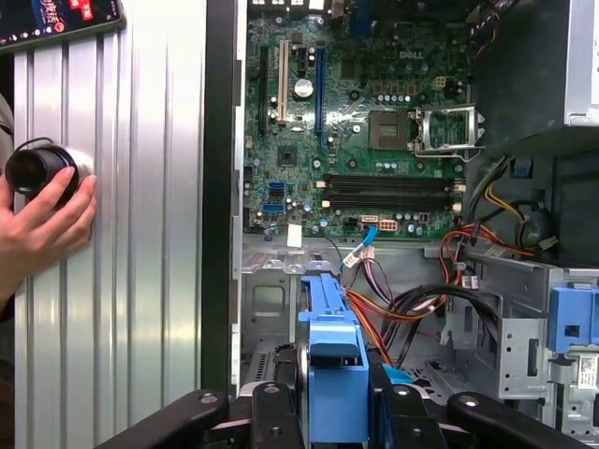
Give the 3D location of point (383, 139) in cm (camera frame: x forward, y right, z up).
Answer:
(41.3, 9.3, 10.0)

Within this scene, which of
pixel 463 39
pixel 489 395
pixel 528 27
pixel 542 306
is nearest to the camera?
pixel 542 306

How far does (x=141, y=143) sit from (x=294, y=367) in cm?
37.7

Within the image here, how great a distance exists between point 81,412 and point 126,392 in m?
0.058

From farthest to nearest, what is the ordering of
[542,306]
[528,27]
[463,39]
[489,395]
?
[463,39] > [489,395] > [528,27] > [542,306]

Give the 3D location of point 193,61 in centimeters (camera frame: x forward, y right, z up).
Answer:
(42.3, -12.2, 19.3)

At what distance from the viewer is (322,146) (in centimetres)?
41.2

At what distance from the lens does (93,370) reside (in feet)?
1.425

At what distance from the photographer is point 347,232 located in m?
0.418

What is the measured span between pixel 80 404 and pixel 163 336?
128 millimetres

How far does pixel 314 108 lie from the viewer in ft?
1.354

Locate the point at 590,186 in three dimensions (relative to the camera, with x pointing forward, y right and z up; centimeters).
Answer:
(37.2, 29.5, 4.3)

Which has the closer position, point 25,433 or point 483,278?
point 483,278

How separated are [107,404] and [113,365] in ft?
0.157

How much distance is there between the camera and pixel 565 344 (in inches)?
10.50

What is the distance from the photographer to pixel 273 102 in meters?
0.403

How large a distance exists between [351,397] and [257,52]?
0.384 metres

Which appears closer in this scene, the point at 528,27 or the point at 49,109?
the point at 528,27

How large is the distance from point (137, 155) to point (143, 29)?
0.476 feet

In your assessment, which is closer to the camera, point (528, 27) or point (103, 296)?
point (528, 27)

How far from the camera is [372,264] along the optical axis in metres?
0.427

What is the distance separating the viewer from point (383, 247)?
16.87 inches

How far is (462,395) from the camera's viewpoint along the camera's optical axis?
10.9 centimetres
